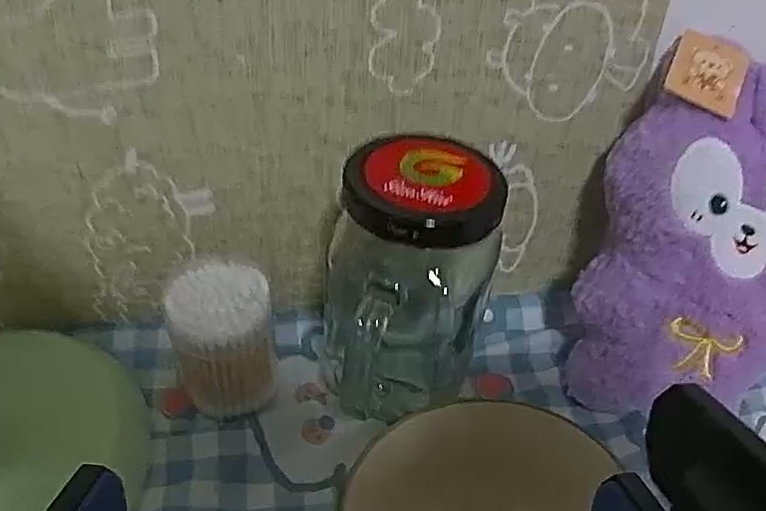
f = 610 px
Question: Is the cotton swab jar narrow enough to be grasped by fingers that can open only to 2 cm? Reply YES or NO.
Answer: NO

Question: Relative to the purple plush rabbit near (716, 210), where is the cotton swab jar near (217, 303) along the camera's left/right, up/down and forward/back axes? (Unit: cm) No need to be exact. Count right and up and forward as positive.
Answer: -25, -5, +3

